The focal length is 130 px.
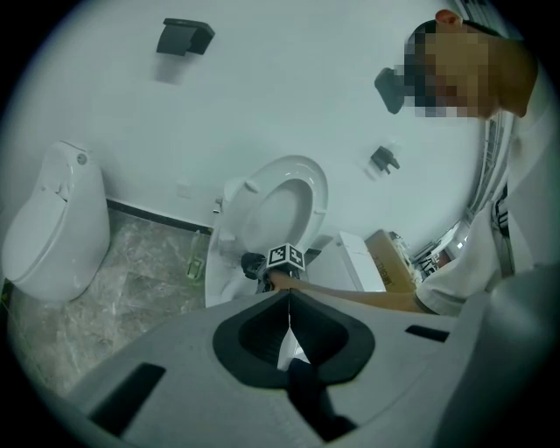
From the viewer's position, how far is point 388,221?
1.24 meters

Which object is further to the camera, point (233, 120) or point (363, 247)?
point (363, 247)

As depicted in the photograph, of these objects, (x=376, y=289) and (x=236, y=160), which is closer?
(x=236, y=160)

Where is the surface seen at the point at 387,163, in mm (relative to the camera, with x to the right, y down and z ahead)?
(647, -385, 670)

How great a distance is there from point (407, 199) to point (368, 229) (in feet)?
1.65

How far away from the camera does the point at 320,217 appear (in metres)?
0.49

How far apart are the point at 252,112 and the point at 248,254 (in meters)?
0.58

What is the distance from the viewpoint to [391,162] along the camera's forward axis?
64.0 centimetres

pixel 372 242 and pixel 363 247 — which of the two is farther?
pixel 372 242

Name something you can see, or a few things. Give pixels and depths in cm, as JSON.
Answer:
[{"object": "white toilet", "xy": [277, 208], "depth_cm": 45.0}]

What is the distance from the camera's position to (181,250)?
738 mm

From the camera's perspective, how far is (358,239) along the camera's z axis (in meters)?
1.09

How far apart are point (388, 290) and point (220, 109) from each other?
183.4 centimetres

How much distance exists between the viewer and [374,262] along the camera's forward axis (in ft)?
4.15

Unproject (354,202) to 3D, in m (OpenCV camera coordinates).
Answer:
(0.540, -0.166, 0.945)

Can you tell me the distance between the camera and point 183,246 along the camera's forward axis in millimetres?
763

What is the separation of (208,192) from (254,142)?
37.8 centimetres

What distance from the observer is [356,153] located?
0.66 metres
